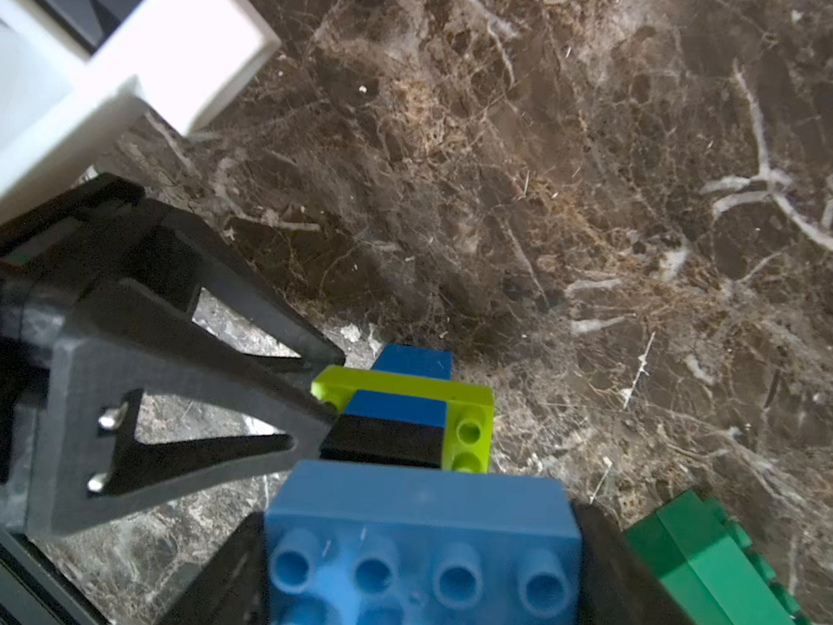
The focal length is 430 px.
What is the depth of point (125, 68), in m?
0.090
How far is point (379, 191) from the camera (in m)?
0.197
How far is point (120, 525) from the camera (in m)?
0.236
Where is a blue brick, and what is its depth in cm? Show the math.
Location: (426, 567)
Edges: (269, 561), (578, 581)
Span in pixels = √((578 − 269)² + (581 − 561)²) = 310 px
Physical span ≈ 6.0 cm
Distance = focal length × physical span / span in pixels = 430 × 6.0 / 310 = 8.3 cm
